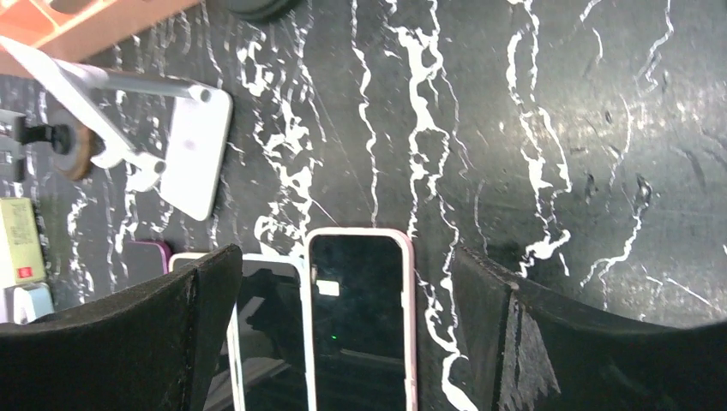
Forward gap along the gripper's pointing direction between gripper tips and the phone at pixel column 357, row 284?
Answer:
34 millimetres
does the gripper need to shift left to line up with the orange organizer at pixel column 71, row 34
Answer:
yes
